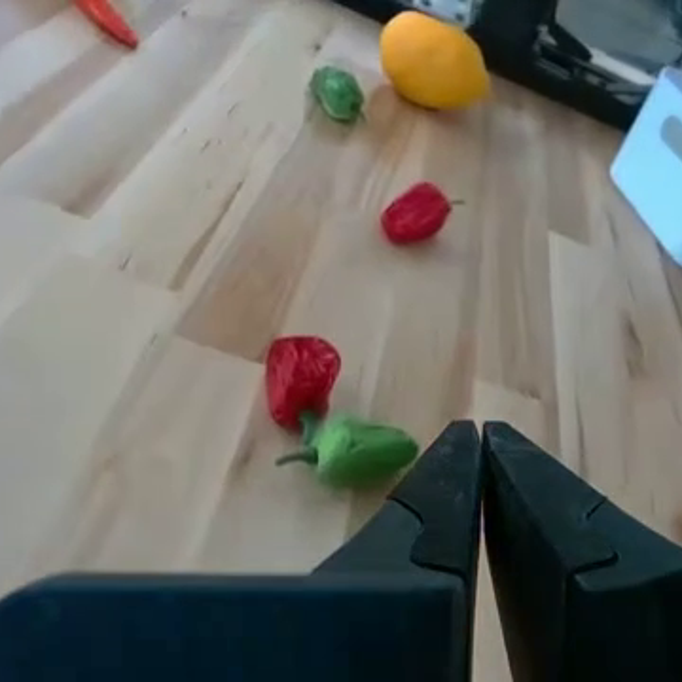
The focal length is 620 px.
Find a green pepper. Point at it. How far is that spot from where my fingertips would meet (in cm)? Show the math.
Where the fingertips would meet: at (485, 453), depth ≈ 11.0 cm
Green pepper: at (358, 451), depth ≈ 21.0 cm
Forward = object depth − fingertip depth = 21.0 − 11.0 = 10.0 cm
Right of the fingertips ≈ -3.4 cm
Down from the fingertips ≈ 1.7 cm
Total distance = √(forward² + right² + down²) = √(10.0² + (-3.4)² + 1.7²) = 10.7 cm
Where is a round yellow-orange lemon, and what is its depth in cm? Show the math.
Position in the image: (434, 69)
Opposite edges: (379, 43), (489, 85)
Size in pixels = √((489 − 379)² + (85 − 43)²) = 118 px
Real size ≈ 7.9 cm
Depth = focal length × real size / size in pixels = 620 × 7.9 / 118 = 41.5 cm
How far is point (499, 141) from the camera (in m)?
0.445
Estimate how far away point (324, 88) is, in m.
0.376
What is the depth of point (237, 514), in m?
0.202
